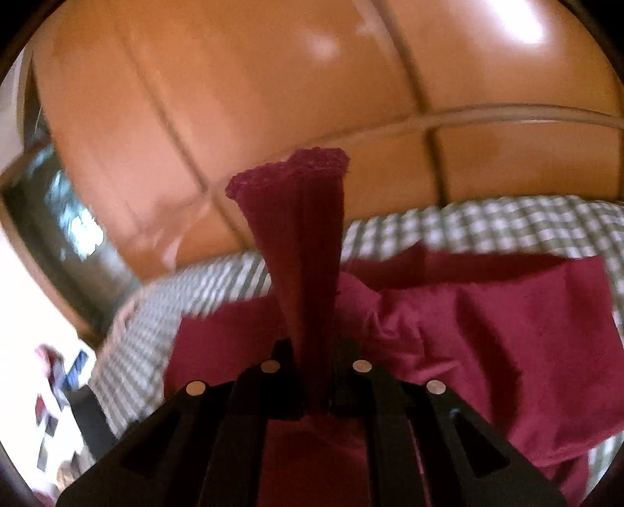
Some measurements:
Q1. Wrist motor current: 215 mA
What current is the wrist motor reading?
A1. The wrist motor current is 215 mA.

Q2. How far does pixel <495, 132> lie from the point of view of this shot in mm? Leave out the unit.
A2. 194

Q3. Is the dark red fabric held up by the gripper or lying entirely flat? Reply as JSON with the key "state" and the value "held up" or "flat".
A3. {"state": "held up"}

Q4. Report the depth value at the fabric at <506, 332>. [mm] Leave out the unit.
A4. 124

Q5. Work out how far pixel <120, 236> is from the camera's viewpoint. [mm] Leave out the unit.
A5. 680

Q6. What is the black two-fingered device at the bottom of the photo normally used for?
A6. Gripping and picking things up

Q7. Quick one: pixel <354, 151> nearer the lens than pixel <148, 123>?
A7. yes

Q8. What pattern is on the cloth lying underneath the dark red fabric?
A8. Grey and white checks

